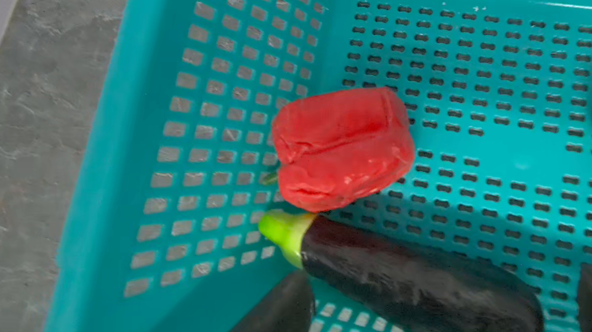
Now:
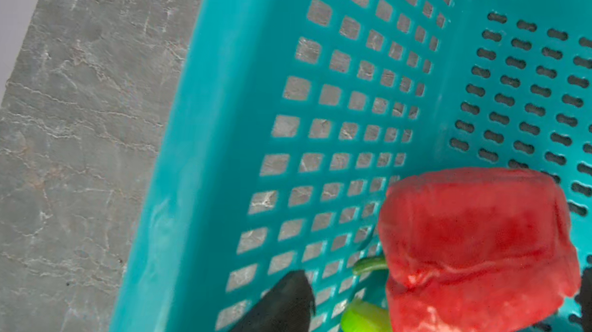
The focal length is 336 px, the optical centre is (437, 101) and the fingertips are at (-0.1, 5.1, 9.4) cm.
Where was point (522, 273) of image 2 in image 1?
[366, 142]
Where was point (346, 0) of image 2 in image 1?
out of view
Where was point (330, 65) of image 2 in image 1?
[222, 23]
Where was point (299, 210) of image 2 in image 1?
[205, 142]
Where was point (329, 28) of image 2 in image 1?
out of view
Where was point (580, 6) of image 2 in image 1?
out of view
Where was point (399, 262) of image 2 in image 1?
[282, 145]
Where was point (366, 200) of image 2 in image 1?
[265, 150]
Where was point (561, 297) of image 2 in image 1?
[396, 157]
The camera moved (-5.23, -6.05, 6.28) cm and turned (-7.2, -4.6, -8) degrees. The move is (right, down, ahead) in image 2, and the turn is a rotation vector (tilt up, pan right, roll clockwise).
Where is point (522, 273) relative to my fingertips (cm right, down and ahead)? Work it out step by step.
Same point in image 1: (366, 142)
Lens distortion: small
With the camera's turn undone = (366, 142) rotated by (7.2, 4.6, 8) degrees = (392, 91)
Shift in y = 91 - 273 = -182 px
Pixels from centre = 91 - 101 = -10 px
Depth = (focal length · move down - pixels from centre · move ahead) / shift = (336 · (-6.05) - (-10) · 6.28) / (-182) = (-2032.8 - (-62.8)) / (-182) = -1970 / (-182) = 10.8 cm
Right of the camera ≈ 2.7 cm
Down from the camera ≈ 5.2 cm
From the fingertips = (right, down, depth) - fingertips = (2.7, 5.2, 10.8) - (-0.1, 5.1, 9.4) = (2.8, 0.1, 1.4) cm
Between the fingers? maybe
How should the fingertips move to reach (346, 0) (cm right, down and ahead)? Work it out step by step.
Same point in image 1: out of view, so can't triangulate
Estimated depth ≈ 10.4 cm
Right of the camera ≈ -2.8 cm
Down from the camera ≈ -2.9 cm
From the fingertips = (right, down, depth) - fingertips = (-2.8, -2.9, 10.4) - (-0.1, 5.1, 9.4) = (-2.7, -8.0, 1.0) cm
Between the fingers? no
